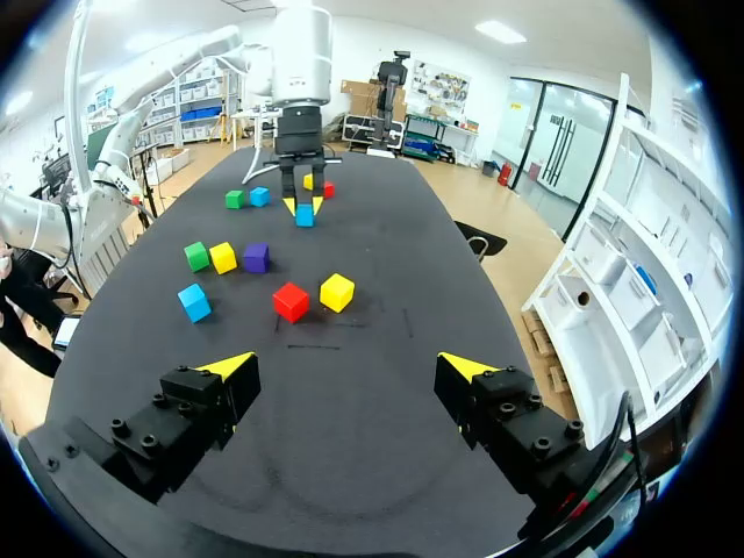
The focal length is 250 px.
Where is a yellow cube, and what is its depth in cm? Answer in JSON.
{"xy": [337, 291], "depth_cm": 29.2}
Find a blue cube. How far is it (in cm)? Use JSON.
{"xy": [192, 297], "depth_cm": 24.5}
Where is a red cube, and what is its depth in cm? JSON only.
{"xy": [291, 299], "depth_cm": 27.1}
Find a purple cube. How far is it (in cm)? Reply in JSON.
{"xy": [257, 252], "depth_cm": 32.2}
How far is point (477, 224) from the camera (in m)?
2.321
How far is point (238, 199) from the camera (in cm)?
45.2
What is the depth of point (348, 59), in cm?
301.3
